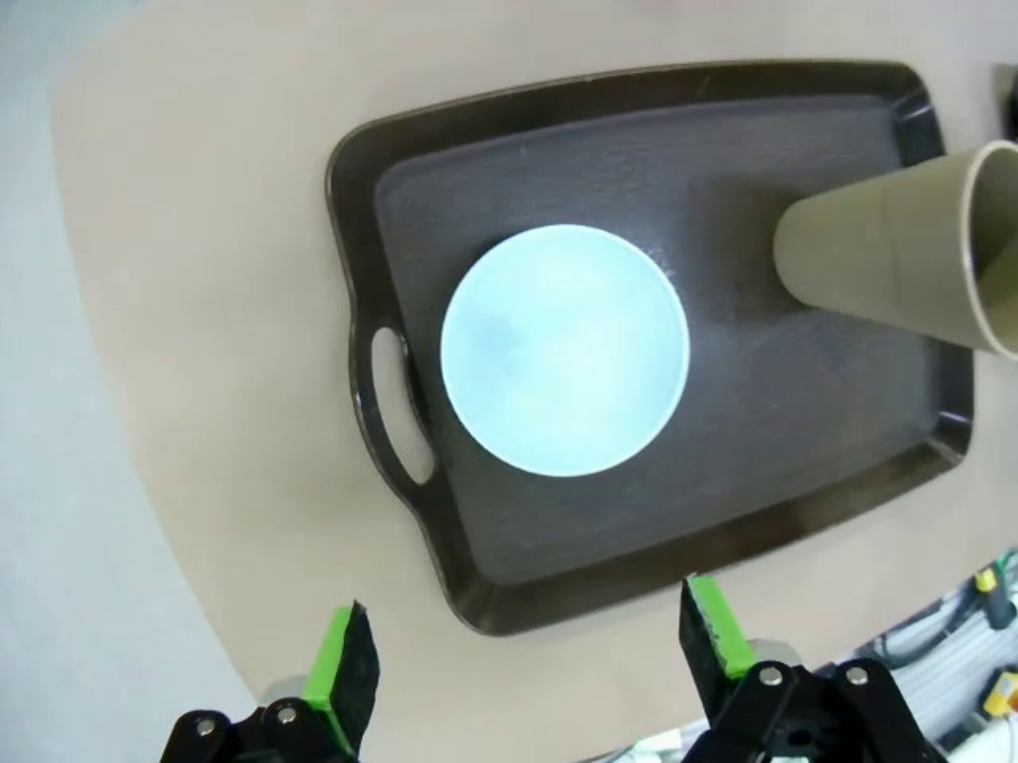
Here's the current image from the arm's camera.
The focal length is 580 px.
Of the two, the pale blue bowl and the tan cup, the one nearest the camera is the tan cup.
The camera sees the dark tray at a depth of 33.3 cm.
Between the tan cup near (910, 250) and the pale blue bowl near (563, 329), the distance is 16.2 cm.
